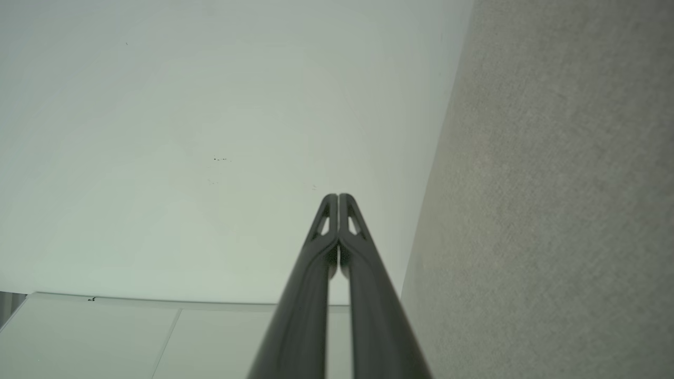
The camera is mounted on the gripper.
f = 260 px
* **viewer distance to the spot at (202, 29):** 20 in
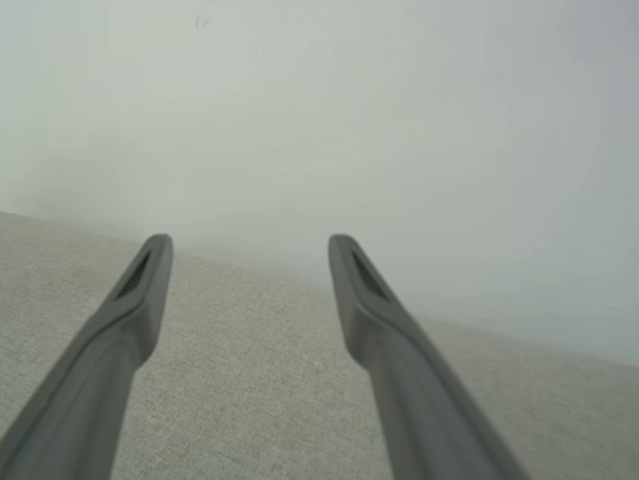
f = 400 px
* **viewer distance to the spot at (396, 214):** 20 in
